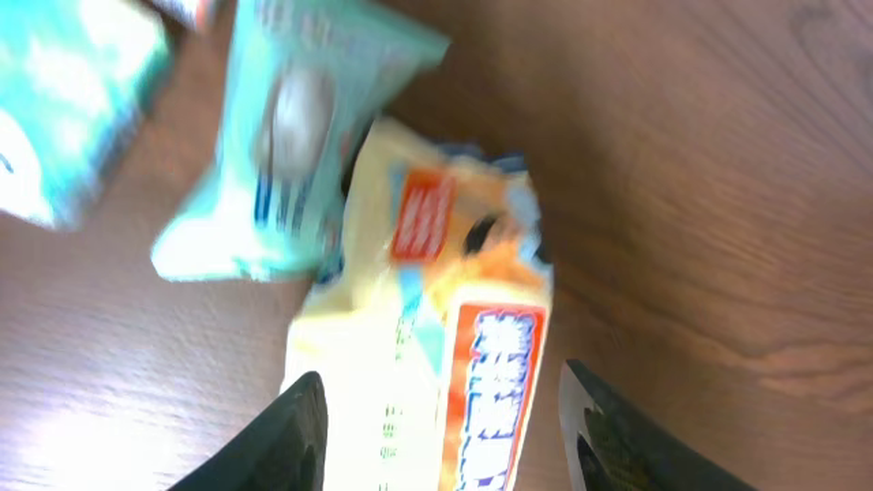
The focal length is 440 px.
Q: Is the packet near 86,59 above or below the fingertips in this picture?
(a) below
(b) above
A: b
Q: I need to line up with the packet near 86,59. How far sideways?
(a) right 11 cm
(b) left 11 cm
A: b
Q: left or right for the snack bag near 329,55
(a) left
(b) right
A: a
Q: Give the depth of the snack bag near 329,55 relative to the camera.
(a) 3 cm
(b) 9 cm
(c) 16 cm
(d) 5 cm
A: c
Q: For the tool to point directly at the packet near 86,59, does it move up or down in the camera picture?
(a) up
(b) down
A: a
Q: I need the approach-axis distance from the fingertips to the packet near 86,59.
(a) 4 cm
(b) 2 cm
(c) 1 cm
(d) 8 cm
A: d
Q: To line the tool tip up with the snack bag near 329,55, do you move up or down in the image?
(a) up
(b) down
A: a
